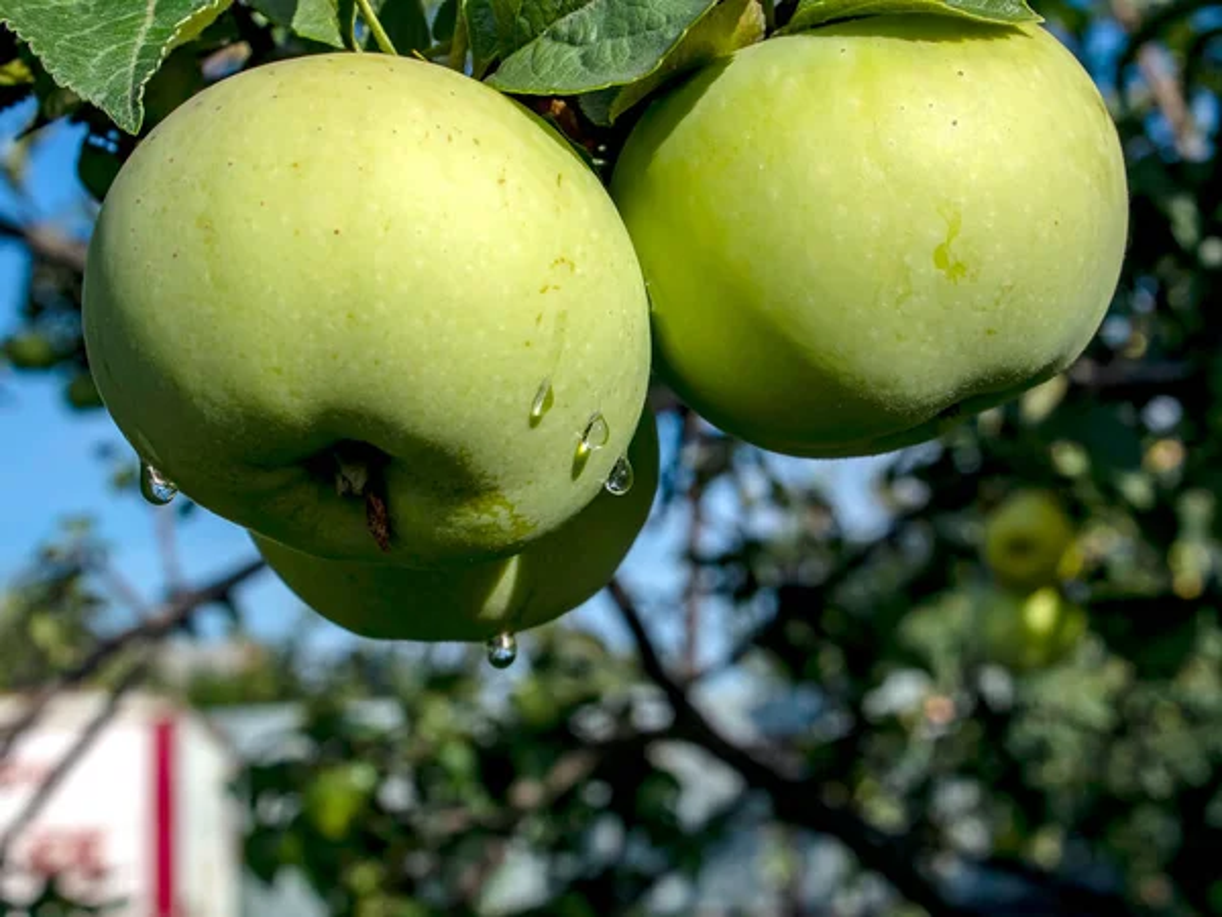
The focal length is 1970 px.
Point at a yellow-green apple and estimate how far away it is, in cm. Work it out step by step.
Location: (369, 310)
Endpoints: (104, 212), (638, 412)
Size in pixels = sqrt((638 - 104)**2 + (412 - 212)**2) = 570 px
Physical size ~ 7.6 cm
Distance from the camera = focal length * physical size / size in pixels = 1970 * 7.6 / 570 = 26.3 cm
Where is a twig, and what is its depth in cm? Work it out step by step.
Location: (693, 549)
Endpoints: (689, 677), (695, 412)
Size in pixels = sqrt((695 - 689)**2 + (677 - 412)**2) = 265 px
Physical size ~ 11.7 cm
Distance from the camera = focal length * physical size / size in pixels = 1970 * 11.7 / 265 = 87.0 cm
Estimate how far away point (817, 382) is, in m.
0.289
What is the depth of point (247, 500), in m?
0.276
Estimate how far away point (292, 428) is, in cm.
26.3
